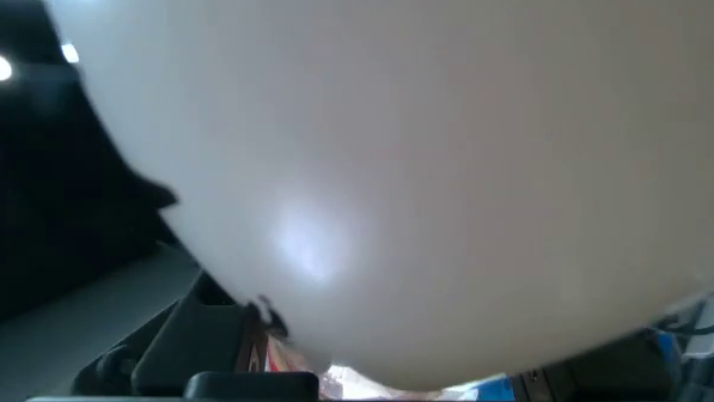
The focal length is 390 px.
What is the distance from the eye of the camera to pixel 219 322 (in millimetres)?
75

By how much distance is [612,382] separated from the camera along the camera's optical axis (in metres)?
0.064

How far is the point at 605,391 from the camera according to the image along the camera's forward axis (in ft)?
0.209

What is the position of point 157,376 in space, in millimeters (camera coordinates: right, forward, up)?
(-34, 65, -30)

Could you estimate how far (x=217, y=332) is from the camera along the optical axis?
2.89 inches

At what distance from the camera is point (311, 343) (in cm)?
7.4

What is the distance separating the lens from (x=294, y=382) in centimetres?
6.3

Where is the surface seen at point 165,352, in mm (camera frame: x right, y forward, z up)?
(-35, 69, -27)

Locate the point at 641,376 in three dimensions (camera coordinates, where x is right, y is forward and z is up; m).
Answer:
(0.048, 0.065, -0.029)

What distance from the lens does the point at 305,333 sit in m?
0.073

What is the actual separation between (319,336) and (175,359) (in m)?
0.026

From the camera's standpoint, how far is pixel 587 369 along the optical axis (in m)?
0.068

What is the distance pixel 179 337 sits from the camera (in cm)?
7.2
